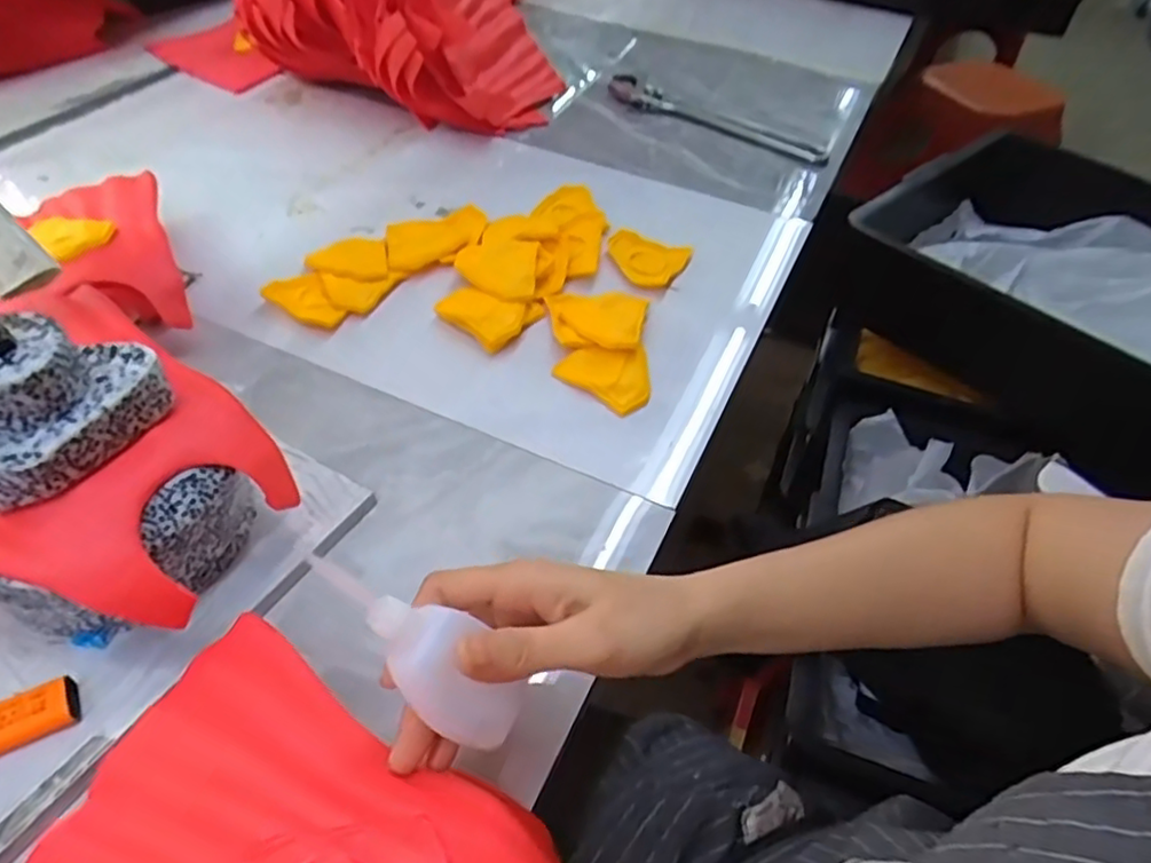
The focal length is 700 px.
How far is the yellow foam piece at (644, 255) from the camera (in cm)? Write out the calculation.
Opposite edges: (606, 241), (688, 264)
Physical size: about 7.7 cm
Apparent size = sqrt((688 - 606)^2 + (264 - 241)^2) = 85 px
Depth = focal length * physical size / apparent size = 700 * 7.7 / 85 = 63.4 cm
